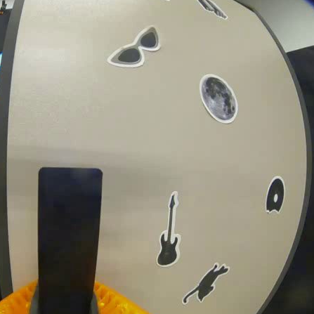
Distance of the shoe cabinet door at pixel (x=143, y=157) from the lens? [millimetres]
Around 153 millimeters
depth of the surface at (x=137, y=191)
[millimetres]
Around 150 millimeters
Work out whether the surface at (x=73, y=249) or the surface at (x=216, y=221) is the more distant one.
The surface at (x=216, y=221)
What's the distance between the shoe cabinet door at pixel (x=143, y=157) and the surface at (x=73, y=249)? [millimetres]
Around 81 millimeters
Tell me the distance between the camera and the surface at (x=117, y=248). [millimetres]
Around 143 millimeters
